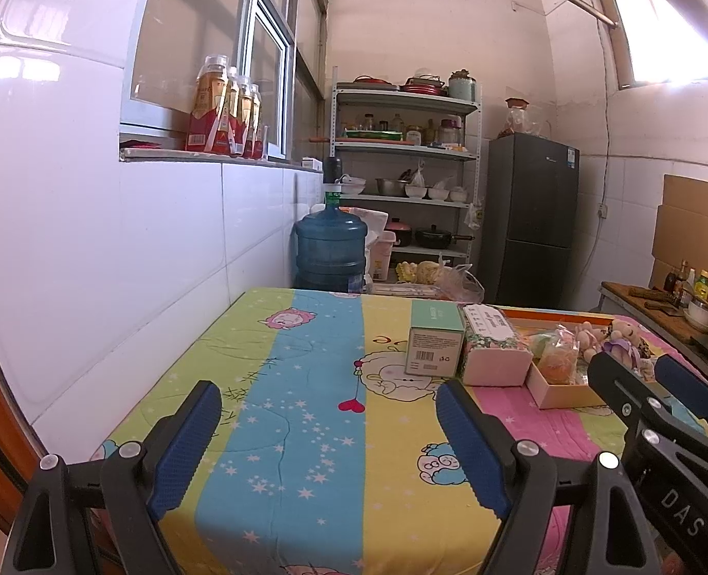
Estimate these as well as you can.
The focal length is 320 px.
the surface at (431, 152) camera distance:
1.96m
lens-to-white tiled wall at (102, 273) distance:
0.23m
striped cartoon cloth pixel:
(313, 401)
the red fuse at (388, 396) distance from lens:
red fuse not visible
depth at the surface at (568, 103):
1.82m
